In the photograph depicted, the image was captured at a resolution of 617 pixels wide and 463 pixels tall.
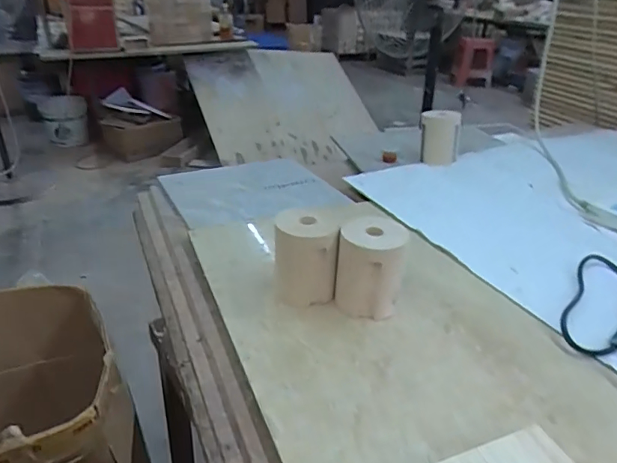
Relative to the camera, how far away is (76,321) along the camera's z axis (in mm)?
649

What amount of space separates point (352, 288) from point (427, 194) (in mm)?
500

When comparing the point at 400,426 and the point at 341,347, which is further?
the point at 341,347

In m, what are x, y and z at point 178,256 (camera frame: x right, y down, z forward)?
(-0.191, 0.037, 0.685)

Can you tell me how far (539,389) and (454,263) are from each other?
8.51 inches

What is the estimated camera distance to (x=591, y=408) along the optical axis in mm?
445

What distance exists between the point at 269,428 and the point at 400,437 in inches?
4.62

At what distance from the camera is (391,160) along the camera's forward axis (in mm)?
987

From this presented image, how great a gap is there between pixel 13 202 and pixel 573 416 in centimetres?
250.8

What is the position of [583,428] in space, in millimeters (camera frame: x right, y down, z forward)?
(254, 181, 430)

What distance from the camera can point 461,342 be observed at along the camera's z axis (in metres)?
0.521

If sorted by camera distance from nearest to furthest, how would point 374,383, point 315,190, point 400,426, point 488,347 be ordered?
point 400,426 → point 374,383 → point 488,347 → point 315,190

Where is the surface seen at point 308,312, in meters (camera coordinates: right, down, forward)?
(0.000, 0.097, 0.558)

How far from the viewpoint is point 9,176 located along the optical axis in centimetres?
247.5

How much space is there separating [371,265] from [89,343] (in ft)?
1.433

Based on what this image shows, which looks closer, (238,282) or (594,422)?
(594,422)

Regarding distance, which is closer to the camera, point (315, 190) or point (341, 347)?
point (341, 347)

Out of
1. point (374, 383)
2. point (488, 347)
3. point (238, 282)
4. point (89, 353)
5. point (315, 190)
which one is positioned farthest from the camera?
point (315, 190)

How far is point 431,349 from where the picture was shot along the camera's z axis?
0.503m

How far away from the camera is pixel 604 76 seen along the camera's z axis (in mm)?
1183

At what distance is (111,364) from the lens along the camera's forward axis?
0.509m

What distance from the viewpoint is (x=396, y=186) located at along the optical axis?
0.954 m

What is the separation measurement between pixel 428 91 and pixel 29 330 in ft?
4.156
